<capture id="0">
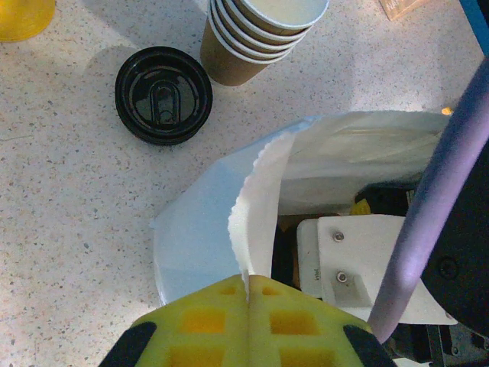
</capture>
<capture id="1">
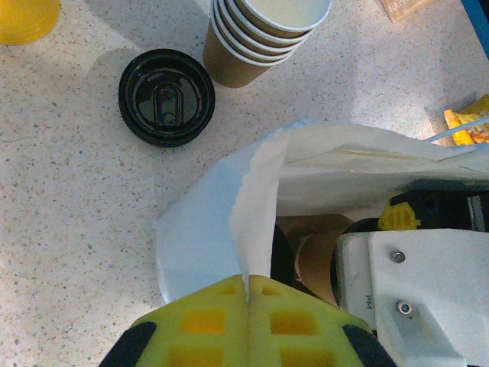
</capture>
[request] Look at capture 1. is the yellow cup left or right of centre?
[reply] left
